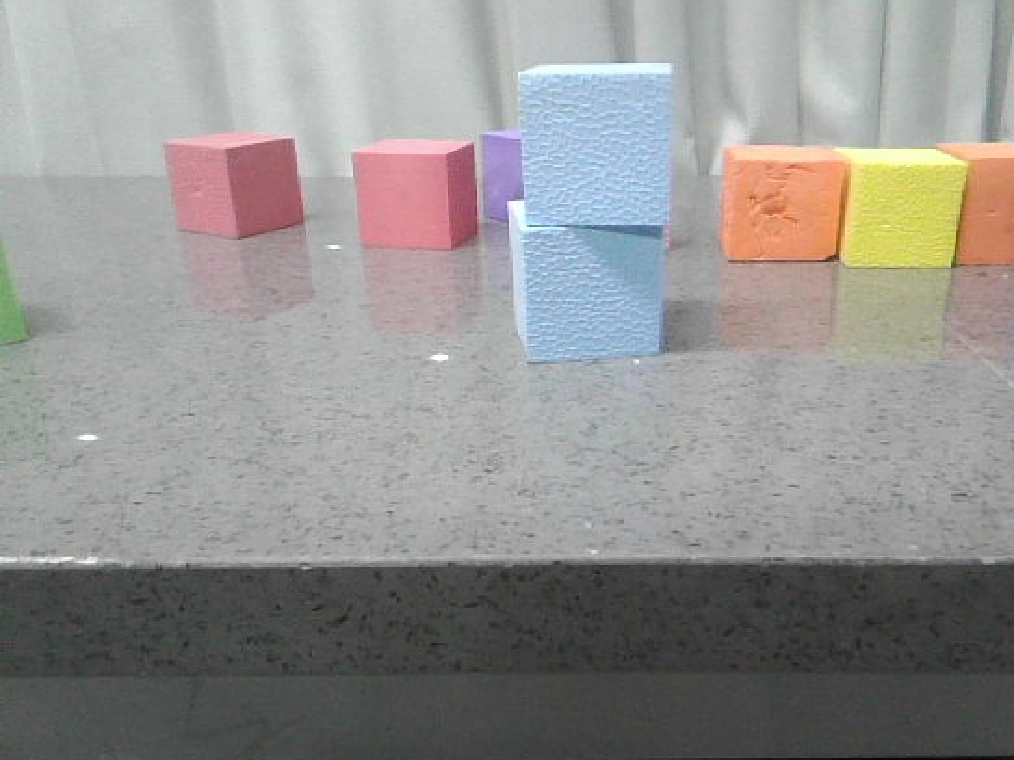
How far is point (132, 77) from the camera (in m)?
0.806
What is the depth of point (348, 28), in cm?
80.6
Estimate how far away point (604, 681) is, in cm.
29.4
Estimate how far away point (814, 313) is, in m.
0.554
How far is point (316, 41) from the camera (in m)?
0.827
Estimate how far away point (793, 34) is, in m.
0.811
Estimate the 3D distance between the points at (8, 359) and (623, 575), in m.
0.329
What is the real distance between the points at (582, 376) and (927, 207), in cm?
24.9
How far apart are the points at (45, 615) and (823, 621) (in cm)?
22.3
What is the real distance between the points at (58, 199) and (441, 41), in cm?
39.1
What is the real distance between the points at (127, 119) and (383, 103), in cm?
23.3
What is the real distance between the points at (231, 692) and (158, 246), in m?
0.695
